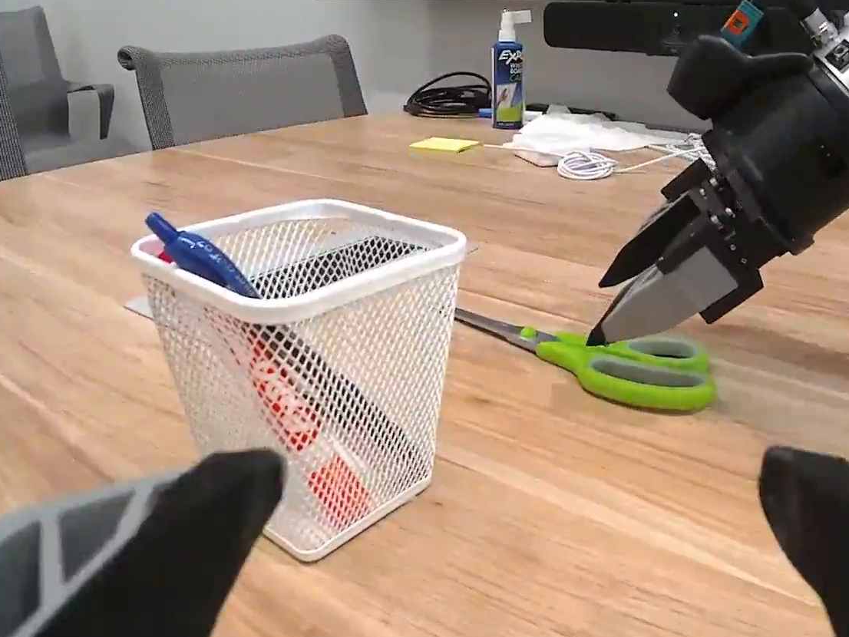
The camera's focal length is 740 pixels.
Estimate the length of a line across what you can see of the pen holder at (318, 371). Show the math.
True span ~ 13.6 cm
Edge pixels: (285, 204), (384, 514)
Span in the image = sqrt((384 - 285)**2 + (514 - 204)**2) = 325 px
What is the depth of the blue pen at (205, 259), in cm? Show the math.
True span ~ 3.5 cm
Edge pixels: (153, 232), (250, 283)
Span in the image = sqrt((250 - 153)**2 + (283 - 232)**2) = 110 px
Depth = focal length * true span / span in the image = 740 * 3.5 / 110 = 23.5 cm
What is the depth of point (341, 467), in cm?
26.4
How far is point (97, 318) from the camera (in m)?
0.467
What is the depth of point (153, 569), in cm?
7.7
